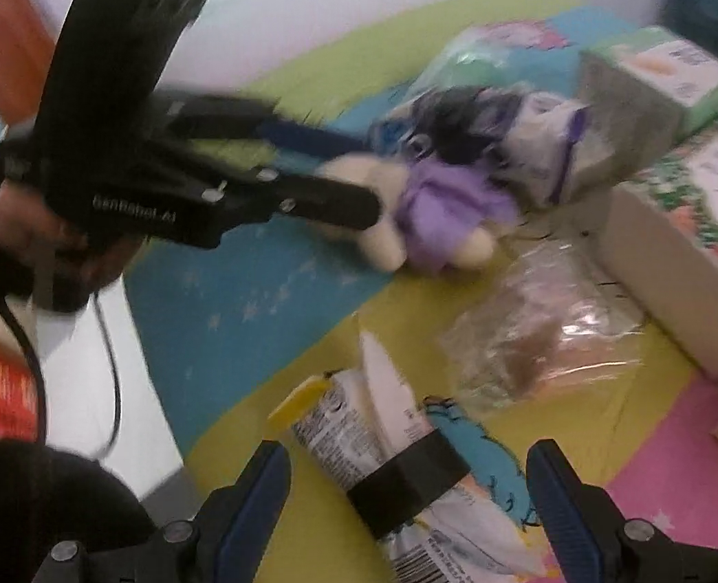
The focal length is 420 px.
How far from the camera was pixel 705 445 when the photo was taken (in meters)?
0.120

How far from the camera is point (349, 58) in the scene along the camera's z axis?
321 millimetres

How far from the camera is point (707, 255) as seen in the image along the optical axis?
10.8 centimetres

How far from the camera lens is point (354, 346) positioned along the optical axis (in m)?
0.183

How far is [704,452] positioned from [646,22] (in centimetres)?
88.6

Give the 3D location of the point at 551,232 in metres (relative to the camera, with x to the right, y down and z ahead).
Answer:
(0.092, -0.030, 0.187)

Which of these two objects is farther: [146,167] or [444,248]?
[444,248]

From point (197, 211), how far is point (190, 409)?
10.3 centimetres

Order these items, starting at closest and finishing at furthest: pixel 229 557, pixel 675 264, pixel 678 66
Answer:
pixel 229 557 → pixel 675 264 → pixel 678 66

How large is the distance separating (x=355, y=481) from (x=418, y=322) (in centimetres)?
7.7

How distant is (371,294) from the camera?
194mm

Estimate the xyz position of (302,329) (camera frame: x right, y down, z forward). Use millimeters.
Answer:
(-26, 17, 193)

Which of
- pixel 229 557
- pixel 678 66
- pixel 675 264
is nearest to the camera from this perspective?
pixel 229 557

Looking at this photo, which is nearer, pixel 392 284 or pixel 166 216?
pixel 166 216

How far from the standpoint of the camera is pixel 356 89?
289 millimetres

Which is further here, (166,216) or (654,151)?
(654,151)

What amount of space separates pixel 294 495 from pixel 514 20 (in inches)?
16.10

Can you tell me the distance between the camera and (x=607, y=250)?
161 millimetres

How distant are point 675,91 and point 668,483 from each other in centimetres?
17.2

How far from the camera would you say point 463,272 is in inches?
7.41

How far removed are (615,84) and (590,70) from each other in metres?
0.016

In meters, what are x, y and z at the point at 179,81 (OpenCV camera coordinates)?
(-0.162, -0.187, 0.318)

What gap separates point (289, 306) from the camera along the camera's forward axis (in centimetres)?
20.2
